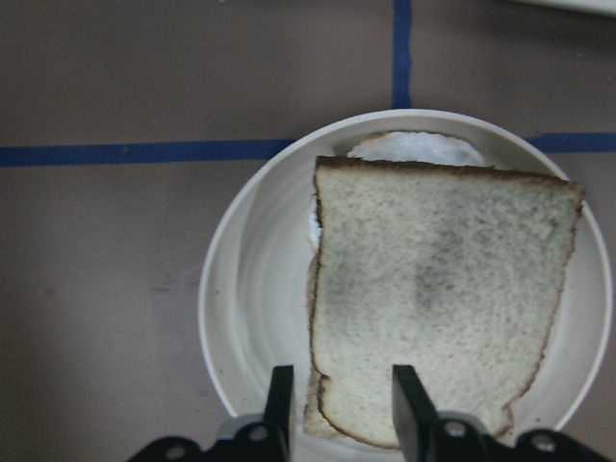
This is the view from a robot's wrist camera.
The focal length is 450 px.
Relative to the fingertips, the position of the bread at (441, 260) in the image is higher.
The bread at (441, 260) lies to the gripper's right.
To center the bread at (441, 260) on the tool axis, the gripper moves 4.3 cm to the right and 4.2 cm up.
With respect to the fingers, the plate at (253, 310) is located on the left.
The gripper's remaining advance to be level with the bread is 3.3 cm.
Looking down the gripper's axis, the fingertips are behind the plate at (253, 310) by 7.3 cm.
